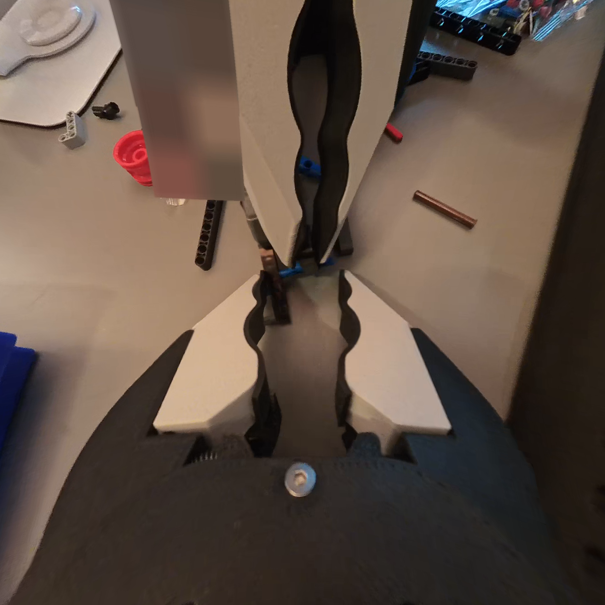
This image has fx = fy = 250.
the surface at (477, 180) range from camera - 160 millimeters
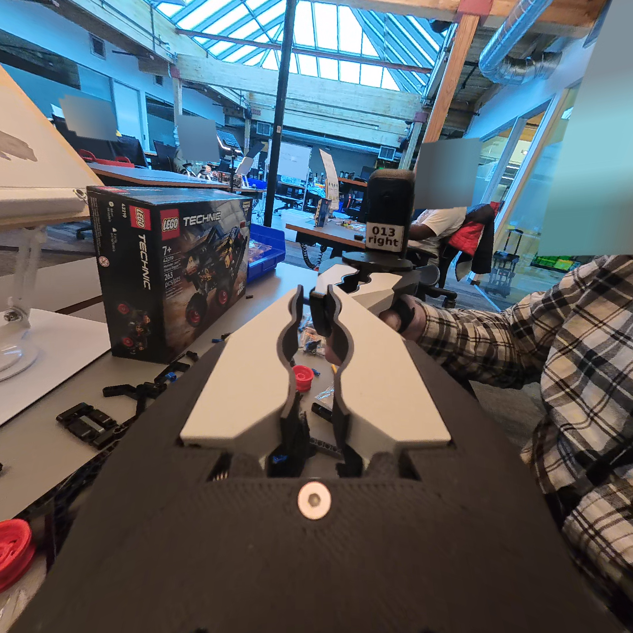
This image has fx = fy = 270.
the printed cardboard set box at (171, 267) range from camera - 296 millimeters
